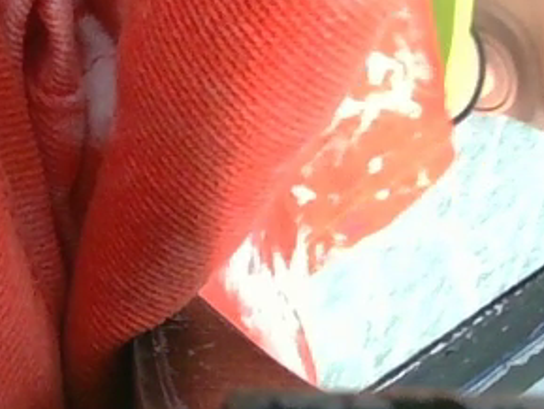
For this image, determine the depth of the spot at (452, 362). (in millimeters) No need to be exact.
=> 614mm.
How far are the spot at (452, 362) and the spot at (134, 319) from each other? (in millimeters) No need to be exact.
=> 553mm.
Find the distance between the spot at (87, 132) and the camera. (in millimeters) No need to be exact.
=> 96mm.
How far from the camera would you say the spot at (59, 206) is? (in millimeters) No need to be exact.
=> 97mm.
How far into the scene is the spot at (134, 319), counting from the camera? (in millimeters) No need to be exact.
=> 87mm.
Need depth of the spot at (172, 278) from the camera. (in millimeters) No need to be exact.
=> 86mm.
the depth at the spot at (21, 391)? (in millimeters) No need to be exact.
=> 72mm.
